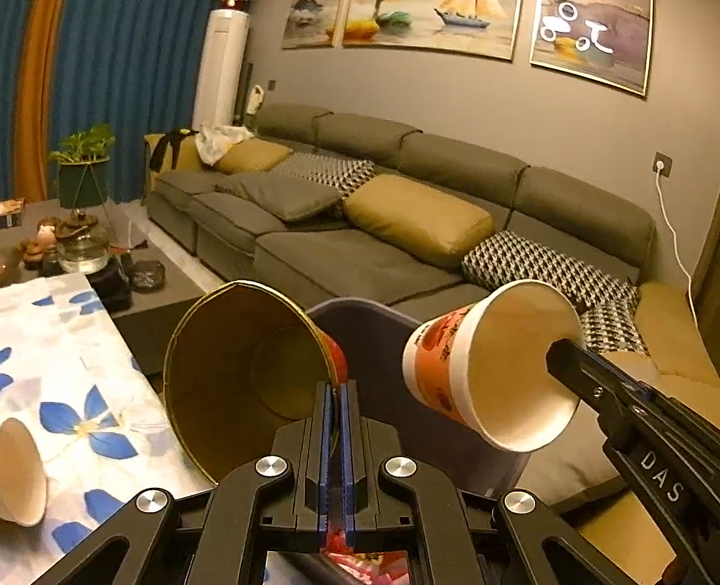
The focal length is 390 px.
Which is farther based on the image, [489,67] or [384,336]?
[489,67]

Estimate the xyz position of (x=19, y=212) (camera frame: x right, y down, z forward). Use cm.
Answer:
(-139.1, -34.2, 108.2)

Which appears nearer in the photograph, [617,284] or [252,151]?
[617,284]

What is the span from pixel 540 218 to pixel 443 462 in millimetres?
1450

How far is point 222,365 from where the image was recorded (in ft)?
0.50

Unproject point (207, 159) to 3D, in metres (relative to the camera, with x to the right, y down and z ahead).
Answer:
(-1.003, -0.892, 2.294)

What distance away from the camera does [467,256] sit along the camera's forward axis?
1.45 meters

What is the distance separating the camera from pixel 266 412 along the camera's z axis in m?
0.16

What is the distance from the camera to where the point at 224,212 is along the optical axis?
166.3 centimetres

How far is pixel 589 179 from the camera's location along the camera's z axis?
1.49m

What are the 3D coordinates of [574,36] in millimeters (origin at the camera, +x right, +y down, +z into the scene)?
(1058, -1236, 1325)

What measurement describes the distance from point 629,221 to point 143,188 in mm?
3189

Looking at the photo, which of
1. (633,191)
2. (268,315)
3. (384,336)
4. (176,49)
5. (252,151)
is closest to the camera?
(268,315)

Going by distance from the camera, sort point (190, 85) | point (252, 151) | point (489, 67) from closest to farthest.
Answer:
point (489, 67), point (252, 151), point (190, 85)

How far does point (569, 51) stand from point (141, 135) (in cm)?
311.0

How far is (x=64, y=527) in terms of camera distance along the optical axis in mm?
155

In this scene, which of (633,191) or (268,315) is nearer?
(268,315)

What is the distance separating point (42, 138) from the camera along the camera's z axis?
1.96 metres

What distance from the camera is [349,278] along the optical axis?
1272 mm

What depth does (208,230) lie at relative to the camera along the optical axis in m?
1.73

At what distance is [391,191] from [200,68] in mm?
2346

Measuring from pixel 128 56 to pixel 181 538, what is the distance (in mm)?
3411

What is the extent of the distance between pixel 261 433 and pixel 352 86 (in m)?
2.53
